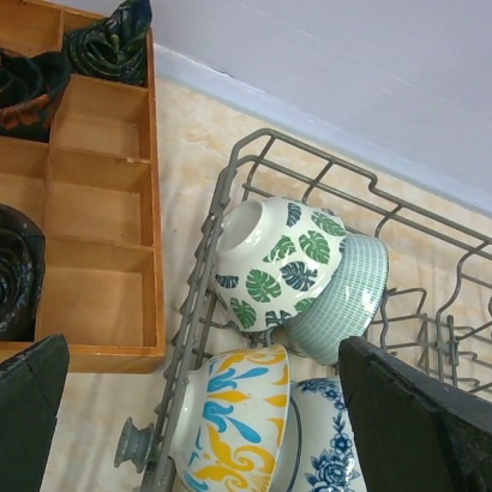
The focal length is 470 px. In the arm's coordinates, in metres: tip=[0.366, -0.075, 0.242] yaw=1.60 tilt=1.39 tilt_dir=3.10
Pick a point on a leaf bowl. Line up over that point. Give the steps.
Leaf bowl: at (281, 246)
Spot straight below the gripper: (125, 436)
Offset right in the picture ≈ 0.093 m
Offset up in the picture ≈ 0.129 m
Picture right, in the arm's axes = (cos(yaw), sin(yaw)) = (cos(1.60), sin(1.60)) = (-0.029, 1.000)
Picture up, in the arm's axes = (-sin(yaw), cos(yaw)) = (-1.000, -0.029)
Move = offset right * picture right + offset up * picture up = 0.093 * (-0.029, 1.000) + 0.129 * (-1.000, -0.029) = (-0.132, 0.089) m
New position = tip + move = (0.366, -0.075) + (-0.132, 0.089) = (0.234, 0.014) m
Distance to move = sqrt((-0.132)^2 + 0.089^2) = 0.159 m
Lined up already (within 0.02 m)? 0.159 >= 0.02, so no
